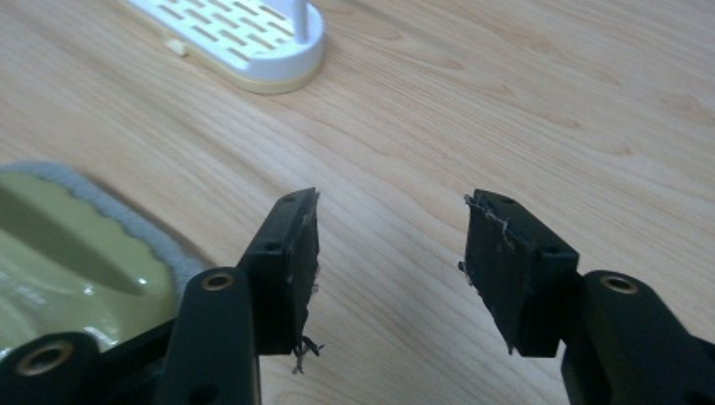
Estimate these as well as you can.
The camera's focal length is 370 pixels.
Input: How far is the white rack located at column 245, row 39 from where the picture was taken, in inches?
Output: 9.1 in
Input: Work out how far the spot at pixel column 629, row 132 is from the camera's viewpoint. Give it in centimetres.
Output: 23.6 cm
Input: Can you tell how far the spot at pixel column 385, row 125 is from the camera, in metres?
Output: 0.222 m
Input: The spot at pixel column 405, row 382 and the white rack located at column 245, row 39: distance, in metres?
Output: 0.214 m
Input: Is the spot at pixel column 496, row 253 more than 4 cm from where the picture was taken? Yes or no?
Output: yes
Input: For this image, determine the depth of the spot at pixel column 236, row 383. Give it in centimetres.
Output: 4.9 cm
